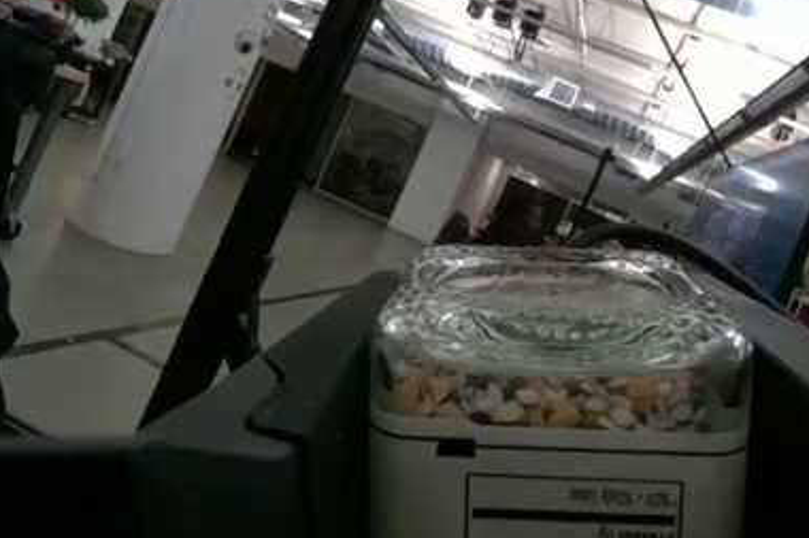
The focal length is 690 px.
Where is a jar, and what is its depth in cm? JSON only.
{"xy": [558, 373], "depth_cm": 7.3}
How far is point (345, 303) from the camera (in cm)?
9.2
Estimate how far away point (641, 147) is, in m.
5.291
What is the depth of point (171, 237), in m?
4.312
